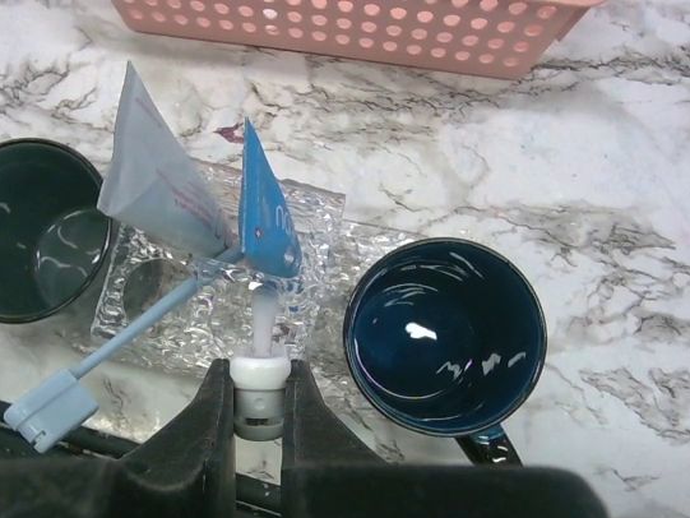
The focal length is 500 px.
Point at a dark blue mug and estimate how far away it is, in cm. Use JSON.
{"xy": [444, 322], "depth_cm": 29.9}
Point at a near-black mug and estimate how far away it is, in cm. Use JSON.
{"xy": [19, 230], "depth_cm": 29.2}
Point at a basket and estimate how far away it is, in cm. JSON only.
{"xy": [495, 38], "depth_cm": 28.6}
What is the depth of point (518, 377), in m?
0.227
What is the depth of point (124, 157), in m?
0.161
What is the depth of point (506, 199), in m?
0.317
